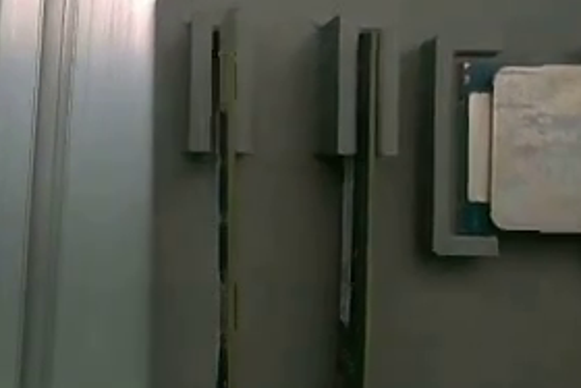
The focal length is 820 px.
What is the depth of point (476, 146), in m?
0.211
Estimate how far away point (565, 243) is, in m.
0.223
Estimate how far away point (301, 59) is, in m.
0.223
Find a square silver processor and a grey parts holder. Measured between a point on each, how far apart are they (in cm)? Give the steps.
Square silver processor: pixel (559, 133), depth ≈ 21.1 cm
Grey parts holder: pixel (536, 368), depth ≈ 22.4 cm
Offset in the image plane ≈ 6.4 cm
Depth offset = 22.4 − 21.1 = 1.3 cm
Straight-line distance = √(offset in the image plane² + depth offset²) = √(6.4² + 1.3²) = 6.5 cm
